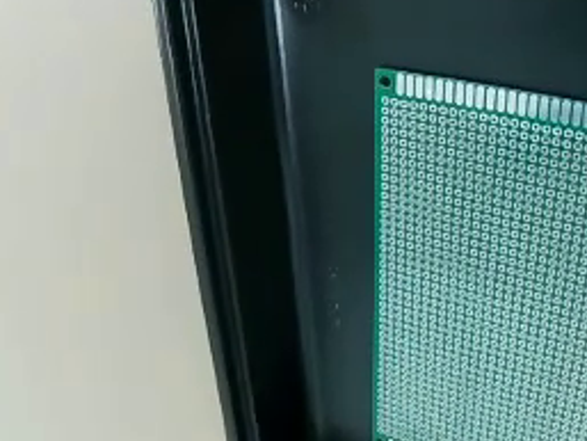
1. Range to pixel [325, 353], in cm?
around 24.3 centimetres
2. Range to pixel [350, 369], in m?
around 0.240 metres
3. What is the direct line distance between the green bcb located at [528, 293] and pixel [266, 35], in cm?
around 9.2 centimetres
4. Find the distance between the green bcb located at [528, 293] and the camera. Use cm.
around 19.9 centimetres
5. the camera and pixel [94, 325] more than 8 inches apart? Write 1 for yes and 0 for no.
1
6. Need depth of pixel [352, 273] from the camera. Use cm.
around 22.5 centimetres
